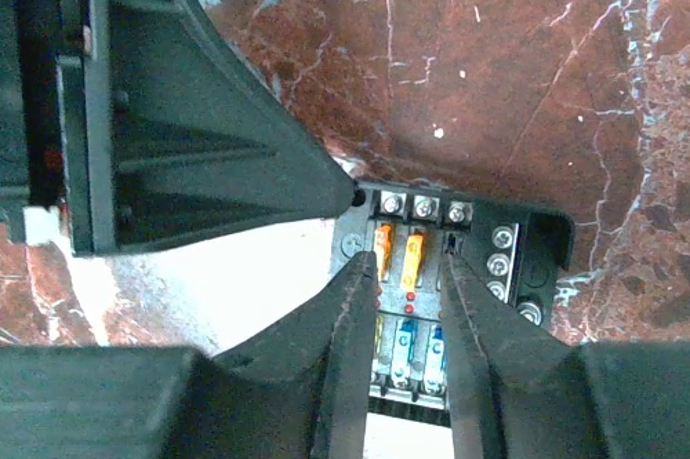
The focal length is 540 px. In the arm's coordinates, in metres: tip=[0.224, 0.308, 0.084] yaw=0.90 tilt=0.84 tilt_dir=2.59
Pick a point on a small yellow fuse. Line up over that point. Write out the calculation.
Small yellow fuse: at (416, 241)
Spot straight below the gripper: (413, 243)
Error right in the picture ≈ 0.002 m
Error up in the picture ≈ 0.001 m
Picture right, in the arm's axes = (cos(yaw), sin(yaw)) = (cos(0.90), sin(0.90)) = (0.622, 0.783)
Picture up, in the arm's axes = (-sin(yaw), cos(yaw)) = (-0.783, 0.622)
Move = error right * picture right + error up * picture up = 0.002 * (0.622, 0.783) + 0.001 * (-0.783, 0.622) = (0.000, 0.002) m
Target = tip + move = (0.224, 0.308) + (0.000, 0.002) = (0.224, 0.310) m
Length of the move = sqrt(0.000^2 + 0.002^2) = 0.002 m
Lined up before moving (within 0.02 m)? 0.002 < 0.02, so yes
